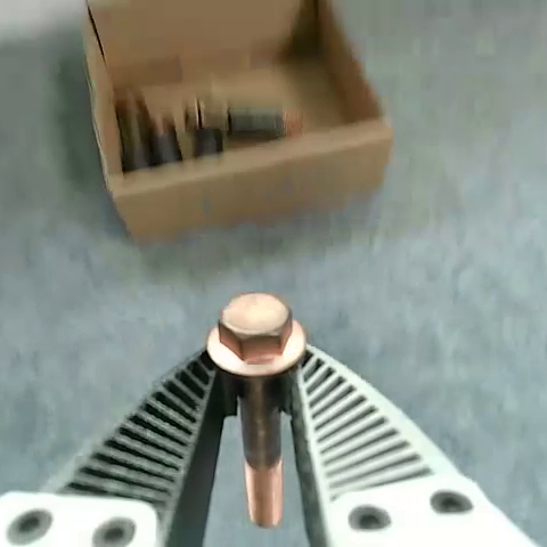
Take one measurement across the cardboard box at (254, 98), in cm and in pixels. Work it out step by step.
True size ≈ 15.6 cm
Endpoints: (94, 123), (367, 82)
Size in the image = √((367 − 94)² + (123 − 82)²) = 276 px
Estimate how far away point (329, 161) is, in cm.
27.7
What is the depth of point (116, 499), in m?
0.08
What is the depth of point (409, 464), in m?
0.08
